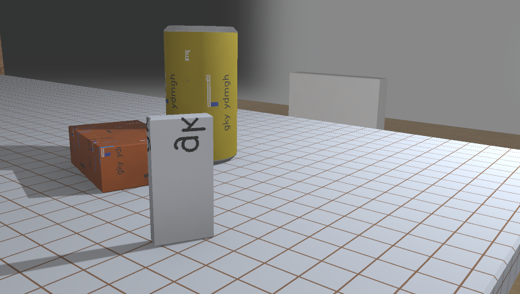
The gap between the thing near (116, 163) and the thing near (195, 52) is 0.015 m.
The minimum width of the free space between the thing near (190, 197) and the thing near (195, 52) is 0.142 m.
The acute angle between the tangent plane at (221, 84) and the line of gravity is 0°.
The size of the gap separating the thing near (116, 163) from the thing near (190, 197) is 0.094 m.
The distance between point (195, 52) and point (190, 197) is 0.172 m.
